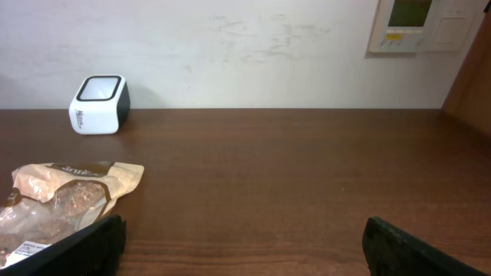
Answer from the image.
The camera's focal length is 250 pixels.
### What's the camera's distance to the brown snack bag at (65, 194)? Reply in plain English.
About 29.9 centimetres.

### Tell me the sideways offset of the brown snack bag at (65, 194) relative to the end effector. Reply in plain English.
Should be 21.7 centimetres left.

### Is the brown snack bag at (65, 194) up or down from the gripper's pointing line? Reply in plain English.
Go down.

